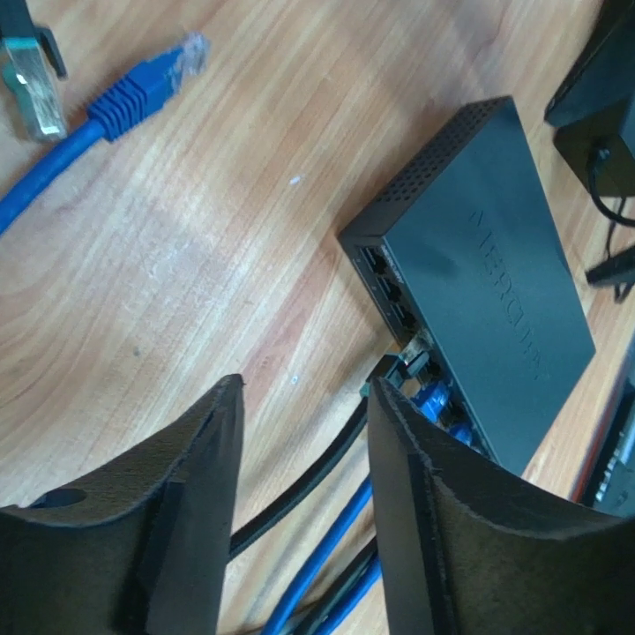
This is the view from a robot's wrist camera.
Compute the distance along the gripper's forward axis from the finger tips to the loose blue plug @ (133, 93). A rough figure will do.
around 7 cm
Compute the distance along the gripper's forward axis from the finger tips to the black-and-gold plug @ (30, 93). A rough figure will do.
around 6 cm
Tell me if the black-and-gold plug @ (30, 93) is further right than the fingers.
no
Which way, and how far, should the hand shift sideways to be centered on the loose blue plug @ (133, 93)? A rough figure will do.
left: 5 cm
